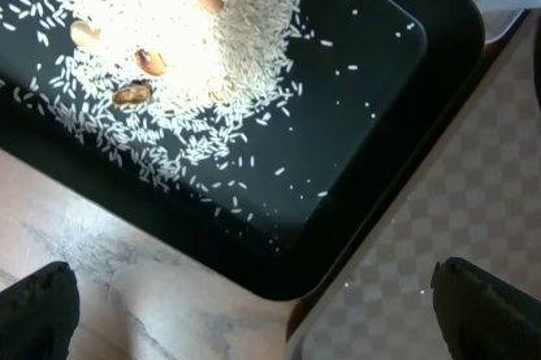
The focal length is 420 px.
**How far would my fingertips travel in a straight line to get to the black tray at pixel column 358, row 151?
A) 6.8 in
B) 4.3 in
C) 2.7 in
D) 10.8 in**
A

